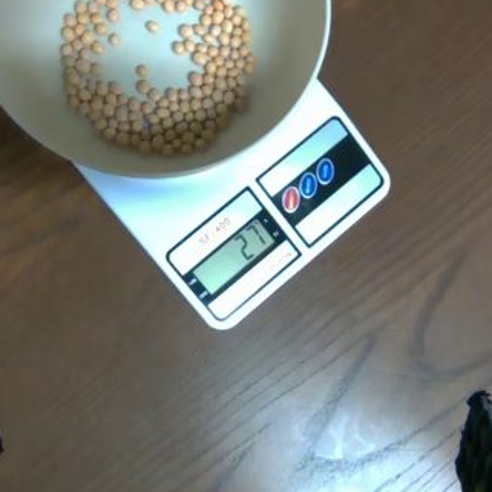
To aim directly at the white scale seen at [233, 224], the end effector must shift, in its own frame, down.
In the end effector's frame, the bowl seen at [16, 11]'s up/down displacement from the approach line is 74 mm up.
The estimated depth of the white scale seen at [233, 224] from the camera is 309 mm.
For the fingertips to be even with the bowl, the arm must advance 206 mm.
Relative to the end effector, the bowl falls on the left.
